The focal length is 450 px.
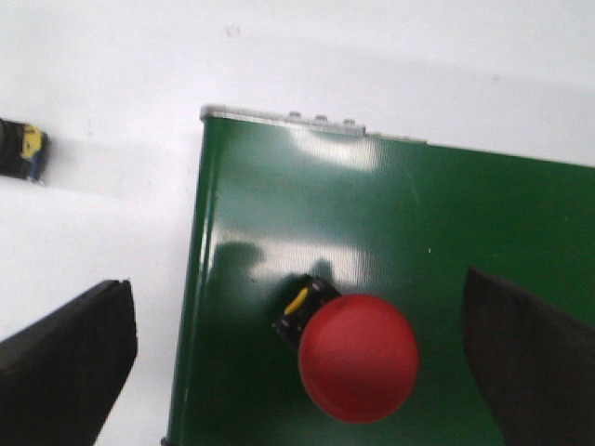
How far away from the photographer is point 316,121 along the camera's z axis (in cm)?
22.5

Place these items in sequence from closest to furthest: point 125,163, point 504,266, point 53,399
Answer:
point 53,399 < point 504,266 < point 125,163

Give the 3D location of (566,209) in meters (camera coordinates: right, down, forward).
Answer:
(0.138, 0.004, 0.237)

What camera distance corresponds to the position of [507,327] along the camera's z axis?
8.6 cm

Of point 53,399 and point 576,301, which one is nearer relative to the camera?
point 53,399

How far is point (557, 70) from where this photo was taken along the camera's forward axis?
1.048 ft

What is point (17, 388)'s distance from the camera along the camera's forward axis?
63 millimetres

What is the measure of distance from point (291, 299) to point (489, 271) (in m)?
0.10

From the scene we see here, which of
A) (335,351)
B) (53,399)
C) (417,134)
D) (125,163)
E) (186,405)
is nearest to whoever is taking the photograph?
(53,399)

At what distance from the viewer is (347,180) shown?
0.23 m

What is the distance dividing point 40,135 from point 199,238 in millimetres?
109

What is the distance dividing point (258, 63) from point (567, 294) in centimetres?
21.9

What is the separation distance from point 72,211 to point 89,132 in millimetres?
49

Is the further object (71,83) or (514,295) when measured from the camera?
(71,83)

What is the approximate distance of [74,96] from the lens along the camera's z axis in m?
0.28

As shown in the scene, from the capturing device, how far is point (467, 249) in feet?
0.75

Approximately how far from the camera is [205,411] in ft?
0.67

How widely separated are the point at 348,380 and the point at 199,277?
0.316 feet

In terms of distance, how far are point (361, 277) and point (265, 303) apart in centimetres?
4.8

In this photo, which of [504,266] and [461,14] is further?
[461,14]

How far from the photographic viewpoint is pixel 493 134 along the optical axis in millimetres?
305

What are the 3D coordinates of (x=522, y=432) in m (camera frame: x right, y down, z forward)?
(0.038, 0.039, 0.079)

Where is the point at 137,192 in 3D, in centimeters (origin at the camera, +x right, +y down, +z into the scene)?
(-9.8, -0.6, 27.7)
